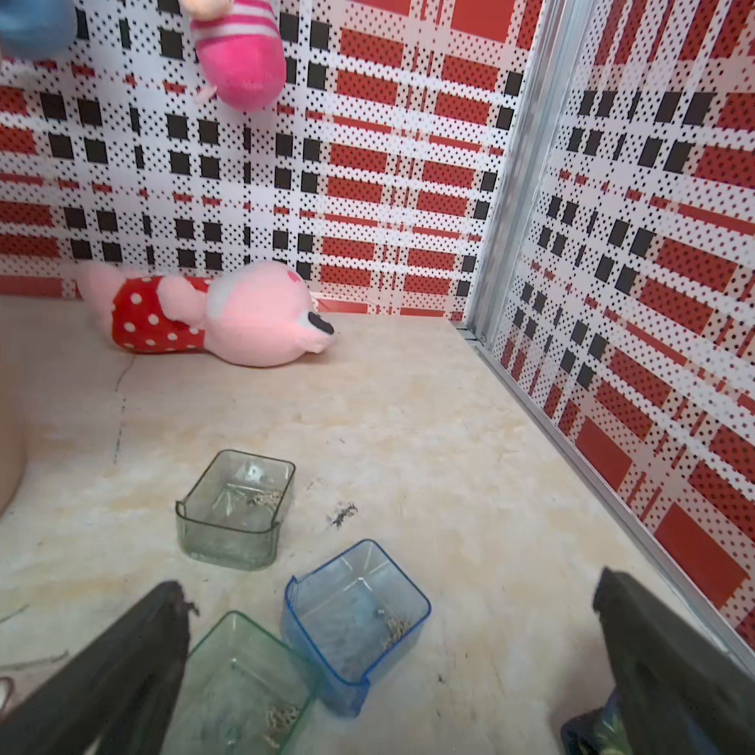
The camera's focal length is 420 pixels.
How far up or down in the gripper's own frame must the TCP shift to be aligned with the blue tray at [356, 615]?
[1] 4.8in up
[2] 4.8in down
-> 2
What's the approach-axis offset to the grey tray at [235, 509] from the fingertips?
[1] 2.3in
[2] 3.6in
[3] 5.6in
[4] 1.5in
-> 3
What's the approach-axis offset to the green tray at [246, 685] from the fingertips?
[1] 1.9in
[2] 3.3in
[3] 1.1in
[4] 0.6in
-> 1
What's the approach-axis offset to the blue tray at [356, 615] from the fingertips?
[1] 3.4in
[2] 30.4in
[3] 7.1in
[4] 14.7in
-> 1
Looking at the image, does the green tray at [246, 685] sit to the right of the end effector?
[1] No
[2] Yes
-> 1
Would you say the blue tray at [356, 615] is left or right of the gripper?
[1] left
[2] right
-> 1
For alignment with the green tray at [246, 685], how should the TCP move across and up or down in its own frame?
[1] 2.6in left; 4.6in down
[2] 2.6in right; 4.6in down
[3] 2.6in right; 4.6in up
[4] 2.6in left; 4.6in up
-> 1
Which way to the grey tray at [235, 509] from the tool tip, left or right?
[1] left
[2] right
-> 1
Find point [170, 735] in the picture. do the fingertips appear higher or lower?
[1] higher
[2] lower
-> 1
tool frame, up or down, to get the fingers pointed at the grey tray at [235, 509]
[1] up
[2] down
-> 2
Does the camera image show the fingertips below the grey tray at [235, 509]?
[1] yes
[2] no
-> 1
